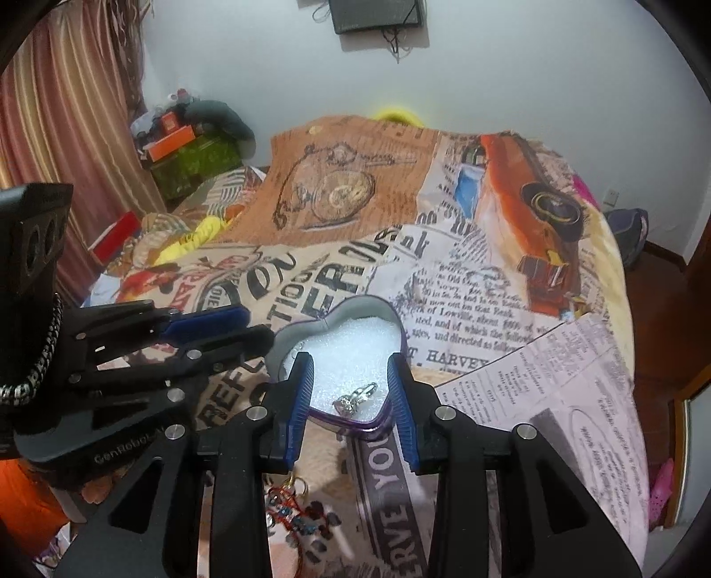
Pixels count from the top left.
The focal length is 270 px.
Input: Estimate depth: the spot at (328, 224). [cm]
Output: The depth is 47.5 centimetres.
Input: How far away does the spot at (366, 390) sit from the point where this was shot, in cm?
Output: It's roughly 16.0 centimetres from the lens.
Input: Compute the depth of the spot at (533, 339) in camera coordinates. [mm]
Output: It's roughly 182 millimetres from the lens.
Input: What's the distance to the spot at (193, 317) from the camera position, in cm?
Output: Roughly 13.9 centimetres from the viewpoint.
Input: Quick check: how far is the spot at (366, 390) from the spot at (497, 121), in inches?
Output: About 52.8 inches, straight-line.
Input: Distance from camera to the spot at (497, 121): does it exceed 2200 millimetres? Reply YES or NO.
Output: NO.
